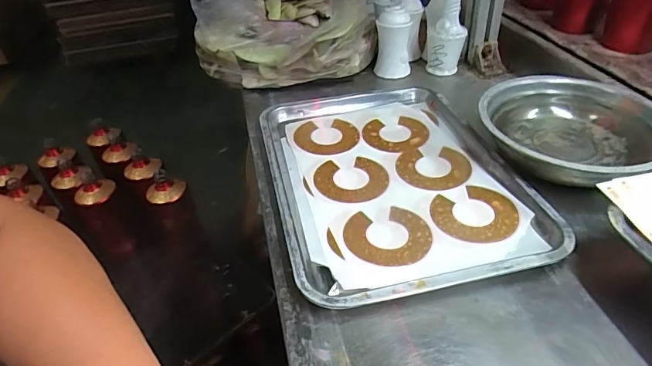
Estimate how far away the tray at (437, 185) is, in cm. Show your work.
Endpoints: (296, 285), (570, 226)
Actual size: about 31.7 cm
Size in the image = sqrt((570 - 296)^2 + (285 - 226)^2) = 280 px
Focal length: about 440 px
Depth = focal length * actual size / size in the image = 440 * 31.7 / 280 = 49.8 cm
